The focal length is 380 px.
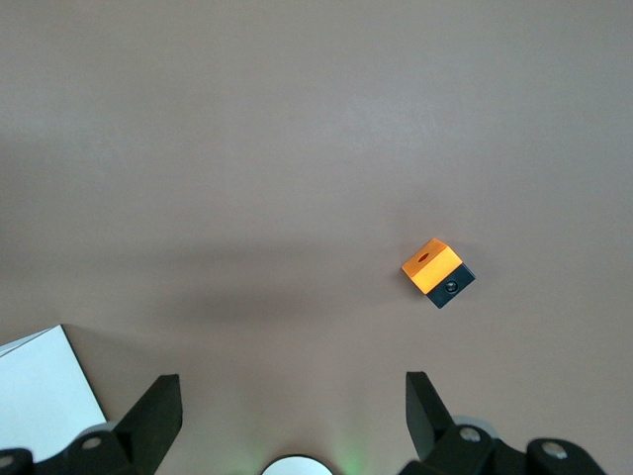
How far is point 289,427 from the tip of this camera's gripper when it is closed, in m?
0.59

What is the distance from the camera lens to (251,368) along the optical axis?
0.66 m

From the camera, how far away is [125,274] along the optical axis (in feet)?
2.09

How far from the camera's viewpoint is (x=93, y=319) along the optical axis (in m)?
0.65

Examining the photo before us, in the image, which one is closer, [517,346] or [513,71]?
[513,71]

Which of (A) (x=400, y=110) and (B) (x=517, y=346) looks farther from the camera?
(B) (x=517, y=346)

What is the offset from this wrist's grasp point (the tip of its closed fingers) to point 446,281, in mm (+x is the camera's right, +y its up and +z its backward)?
(195, -2, -389)

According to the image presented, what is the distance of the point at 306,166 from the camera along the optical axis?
23.70 inches

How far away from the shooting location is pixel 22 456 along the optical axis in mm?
96

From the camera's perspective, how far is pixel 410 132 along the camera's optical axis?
590 mm

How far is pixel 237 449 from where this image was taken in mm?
689

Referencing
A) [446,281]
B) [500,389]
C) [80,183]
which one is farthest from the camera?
[500,389]

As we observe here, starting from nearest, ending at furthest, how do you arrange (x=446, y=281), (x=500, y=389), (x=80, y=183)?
1. (x=446, y=281)
2. (x=80, y=183)
3. (x=500, y=389)

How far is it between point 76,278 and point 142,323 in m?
0.13

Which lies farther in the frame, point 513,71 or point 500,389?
point 500,389

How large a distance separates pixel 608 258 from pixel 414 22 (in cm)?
48.7

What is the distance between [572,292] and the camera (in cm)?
62.8

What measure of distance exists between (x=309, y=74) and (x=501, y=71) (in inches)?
11.48

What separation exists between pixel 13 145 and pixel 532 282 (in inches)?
34.15

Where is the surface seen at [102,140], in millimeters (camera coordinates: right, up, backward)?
(-342, 157, -600)

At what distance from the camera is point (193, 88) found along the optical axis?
0.58 meters

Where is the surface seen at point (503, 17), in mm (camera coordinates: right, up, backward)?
(273, 328, -560)

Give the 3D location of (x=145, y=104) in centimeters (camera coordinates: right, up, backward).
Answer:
(-26.9, 20.9, -59.0)

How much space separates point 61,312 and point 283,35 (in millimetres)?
584

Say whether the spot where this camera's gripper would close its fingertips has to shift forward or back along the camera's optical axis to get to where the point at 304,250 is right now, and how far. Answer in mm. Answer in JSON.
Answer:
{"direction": "forward", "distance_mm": 461}

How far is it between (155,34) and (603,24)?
0.67m

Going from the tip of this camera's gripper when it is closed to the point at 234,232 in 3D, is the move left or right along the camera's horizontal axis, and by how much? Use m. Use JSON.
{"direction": "left", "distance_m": 0.125}
